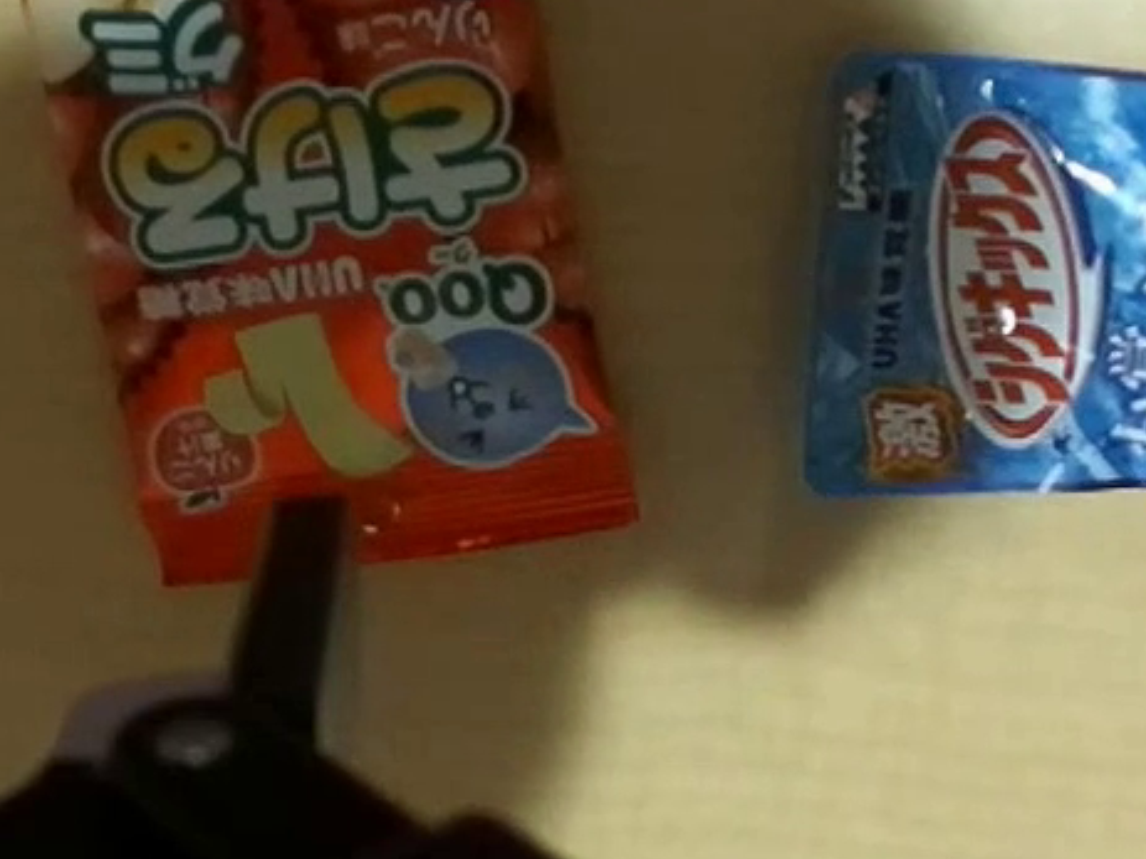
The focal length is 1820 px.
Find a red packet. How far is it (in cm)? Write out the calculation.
Pixel: (315, 199)
Edges: (84, 239), (562, 155)
Size in pixels = √((562 - 84)² + (239 - 155)²) = 485 px
Physical size ≈ 9.4 cm
Distance from the camera = focal length · physical size / size in pixels = 1820 · 9.4 / 485 = 35.3 cm
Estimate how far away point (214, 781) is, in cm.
11.1
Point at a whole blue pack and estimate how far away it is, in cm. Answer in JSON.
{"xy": [1127, 288], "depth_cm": 35.4}
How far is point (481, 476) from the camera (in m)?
0.367
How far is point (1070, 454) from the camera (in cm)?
36.7
